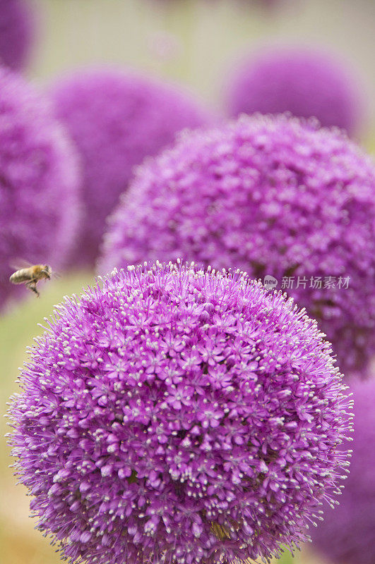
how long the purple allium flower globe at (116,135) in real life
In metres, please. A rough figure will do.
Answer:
0.10 m
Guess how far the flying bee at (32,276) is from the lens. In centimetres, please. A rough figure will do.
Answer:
35 cm
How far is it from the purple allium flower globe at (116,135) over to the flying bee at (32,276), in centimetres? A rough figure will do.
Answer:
17 cm
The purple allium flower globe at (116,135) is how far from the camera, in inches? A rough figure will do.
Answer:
20 in
